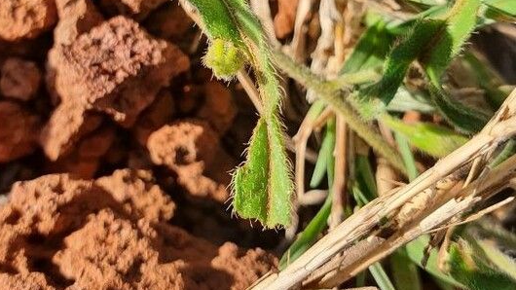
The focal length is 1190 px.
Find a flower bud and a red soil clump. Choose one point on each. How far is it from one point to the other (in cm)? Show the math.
Flower bud: pixel (223, 58), depth: about 12.3 cm
Red soil clump: pixel (108, 79), depth: about 14.0 cm
Offset in the image plane: about 1.4 cm
Depth offset = 14.0 - 12.3 = 1.7 cm
Distance = sqrt(offset in the image plane^2 + depth offset^2) = sqrt(1.4^2 + 1.7^2) = 2.2 cm
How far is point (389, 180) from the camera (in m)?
0.15
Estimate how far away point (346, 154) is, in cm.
14.6
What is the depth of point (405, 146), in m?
0.15
